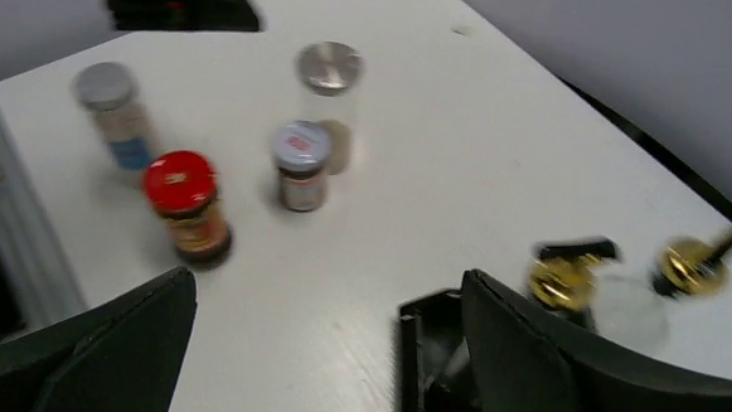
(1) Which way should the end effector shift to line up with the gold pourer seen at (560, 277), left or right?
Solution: Right, that's it.
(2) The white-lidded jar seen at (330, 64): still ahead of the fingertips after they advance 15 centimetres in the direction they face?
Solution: yep
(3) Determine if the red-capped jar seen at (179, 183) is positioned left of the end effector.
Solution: yep
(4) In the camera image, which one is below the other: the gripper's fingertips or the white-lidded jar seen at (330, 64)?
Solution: In the camera image, the gripper's fingertips are below the white-lidded jar seen at (330, 64).
